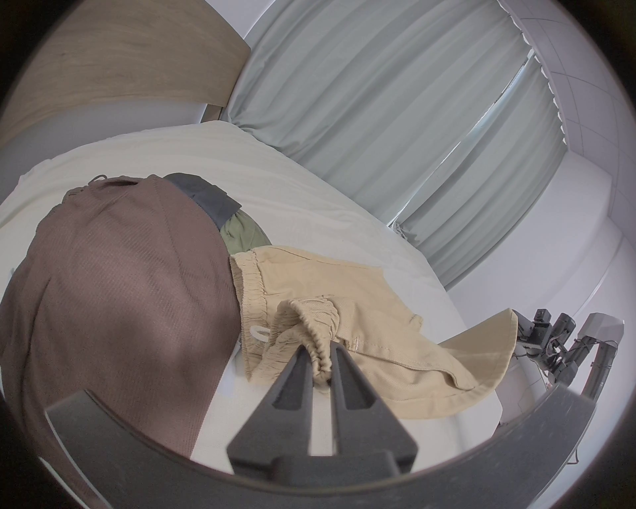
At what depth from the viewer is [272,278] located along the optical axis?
8.93 inches

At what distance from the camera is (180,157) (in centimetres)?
31.9

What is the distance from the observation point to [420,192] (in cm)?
116.6

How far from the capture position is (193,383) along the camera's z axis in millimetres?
109

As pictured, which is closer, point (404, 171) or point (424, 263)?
point (404, 171)

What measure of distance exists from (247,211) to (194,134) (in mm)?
464

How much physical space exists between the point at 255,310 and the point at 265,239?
13.5 cm

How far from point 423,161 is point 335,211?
2.864 feet

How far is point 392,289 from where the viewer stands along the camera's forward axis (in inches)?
20.54

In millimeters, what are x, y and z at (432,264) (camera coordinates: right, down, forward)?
(1205, 103, 1608)

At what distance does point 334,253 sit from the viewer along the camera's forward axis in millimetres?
456

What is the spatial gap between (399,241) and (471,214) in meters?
0.89

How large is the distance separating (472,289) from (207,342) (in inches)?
92.49

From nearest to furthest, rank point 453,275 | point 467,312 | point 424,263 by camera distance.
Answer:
point 424,263, point 467,312, point 453,275

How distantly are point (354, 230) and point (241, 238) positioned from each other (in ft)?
1.77

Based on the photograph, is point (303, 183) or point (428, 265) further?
point (428, 265)

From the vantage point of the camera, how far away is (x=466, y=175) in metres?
1.00

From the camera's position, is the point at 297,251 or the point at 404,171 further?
the point at 404,171

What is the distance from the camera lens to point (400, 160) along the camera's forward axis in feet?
3.34

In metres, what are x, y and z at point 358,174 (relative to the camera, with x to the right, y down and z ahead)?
(0.283, -0.555, 1.101)

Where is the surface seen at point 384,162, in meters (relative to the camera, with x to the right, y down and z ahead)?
(0.455, -0.627, 1.039)

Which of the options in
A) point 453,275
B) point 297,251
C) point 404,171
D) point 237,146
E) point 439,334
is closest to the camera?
point 297,251

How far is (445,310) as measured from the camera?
0.80 meters
